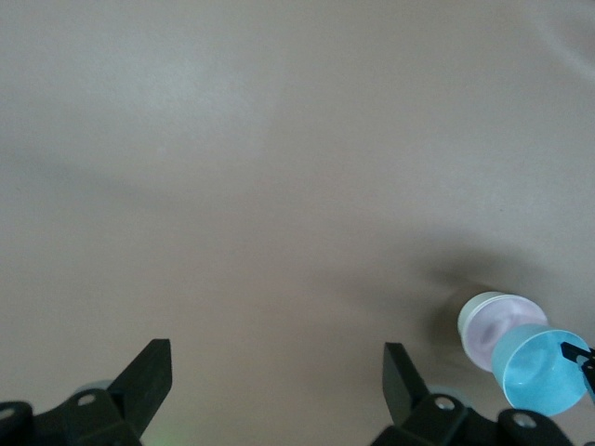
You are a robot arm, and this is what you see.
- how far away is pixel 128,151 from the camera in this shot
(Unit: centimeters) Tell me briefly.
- Relative to the camera, pixel 128,151 sits at a depth of 52.1 centimeters.
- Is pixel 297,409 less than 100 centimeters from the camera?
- yes
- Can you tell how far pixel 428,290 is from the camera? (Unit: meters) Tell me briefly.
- Looking through the camera, pixel 428,290 is about 0.548 meters away.
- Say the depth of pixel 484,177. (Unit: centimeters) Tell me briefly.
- Pixel 484,177 has a depth from the camera of 51.9 centimeters.
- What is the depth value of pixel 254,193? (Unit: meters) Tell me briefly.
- Looking through the camera, pixel 254,193 is about 0.528 meters away.
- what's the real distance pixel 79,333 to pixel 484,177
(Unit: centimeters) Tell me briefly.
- The real-world distance between pixel 79,333 and pixel 484,177 is approximately 66.5 centimeters.
